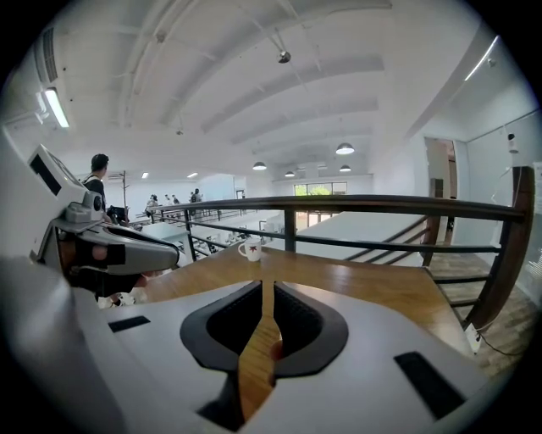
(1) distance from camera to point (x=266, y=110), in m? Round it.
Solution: Approximately 2.8 m
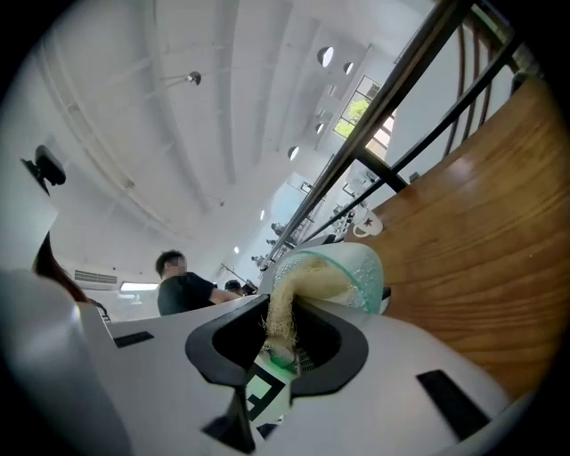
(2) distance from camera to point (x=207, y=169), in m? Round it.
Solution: Approximately 2.9 m
